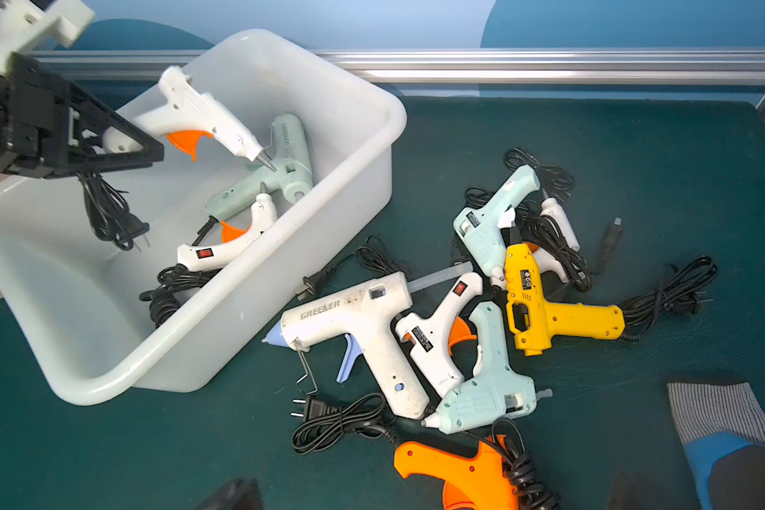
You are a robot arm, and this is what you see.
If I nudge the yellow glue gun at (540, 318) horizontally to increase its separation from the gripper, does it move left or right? right
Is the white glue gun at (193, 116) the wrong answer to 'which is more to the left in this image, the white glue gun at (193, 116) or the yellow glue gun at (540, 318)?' no
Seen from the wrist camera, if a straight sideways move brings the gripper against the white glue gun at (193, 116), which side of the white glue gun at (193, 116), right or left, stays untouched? left
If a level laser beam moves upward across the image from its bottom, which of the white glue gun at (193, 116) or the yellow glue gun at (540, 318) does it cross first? the yellow glue gun
